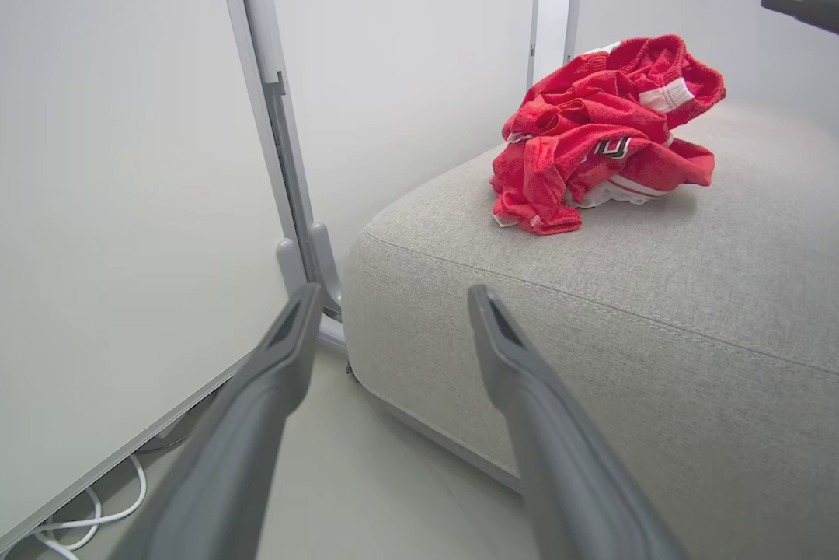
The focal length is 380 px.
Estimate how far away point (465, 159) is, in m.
1.124
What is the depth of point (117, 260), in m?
0.459
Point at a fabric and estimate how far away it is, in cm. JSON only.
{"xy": [709, 313], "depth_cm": 26.4}
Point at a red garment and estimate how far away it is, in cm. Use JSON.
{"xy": [592, 152], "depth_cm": 34.0}
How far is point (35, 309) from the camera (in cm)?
40.0
